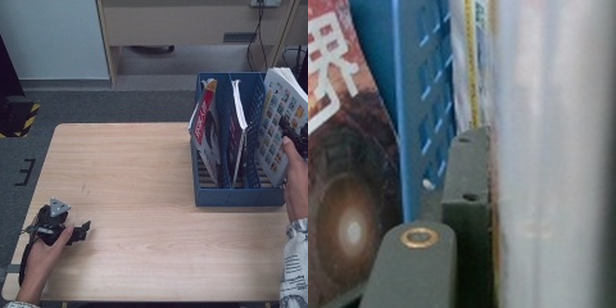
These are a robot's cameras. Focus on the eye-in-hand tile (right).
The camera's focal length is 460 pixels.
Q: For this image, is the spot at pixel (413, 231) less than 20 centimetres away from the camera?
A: yes
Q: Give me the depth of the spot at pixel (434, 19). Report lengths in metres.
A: The range from the camera to the spot at pixel (434, 19) is 0.181 metres.
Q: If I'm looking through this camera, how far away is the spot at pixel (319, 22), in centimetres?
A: The spot at pixel (319, 22) lies at roughly 21.0 centimetres from the camera.
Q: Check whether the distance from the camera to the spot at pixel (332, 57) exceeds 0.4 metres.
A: no
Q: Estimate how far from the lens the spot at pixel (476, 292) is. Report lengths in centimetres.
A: The distance between the lens and the spot at pixel (476, 292) is 9.2 centimetres.
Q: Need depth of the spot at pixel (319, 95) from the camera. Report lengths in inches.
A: In camera coordinates, the spot at pixel (319, 95) has a depth of 7.9 inches.
